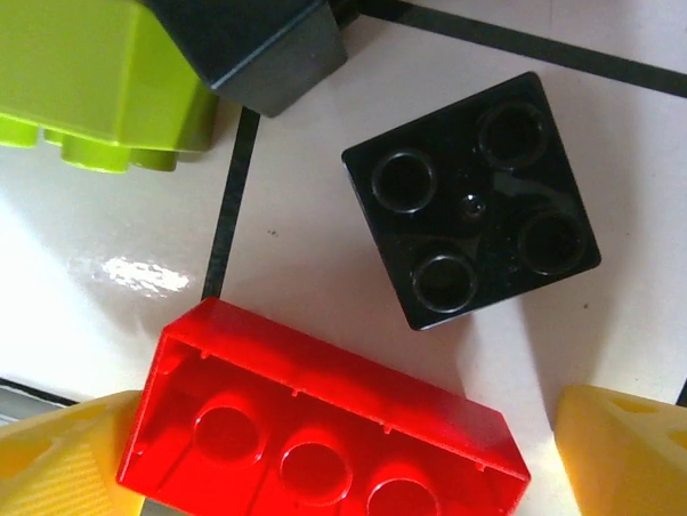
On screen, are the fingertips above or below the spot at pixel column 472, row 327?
Below
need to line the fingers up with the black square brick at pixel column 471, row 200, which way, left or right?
Right
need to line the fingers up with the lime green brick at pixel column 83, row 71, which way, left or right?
Left
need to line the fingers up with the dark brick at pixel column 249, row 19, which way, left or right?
Left
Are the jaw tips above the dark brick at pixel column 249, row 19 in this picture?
No
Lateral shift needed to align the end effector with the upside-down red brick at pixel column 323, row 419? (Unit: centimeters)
Left 0.6 centimeters
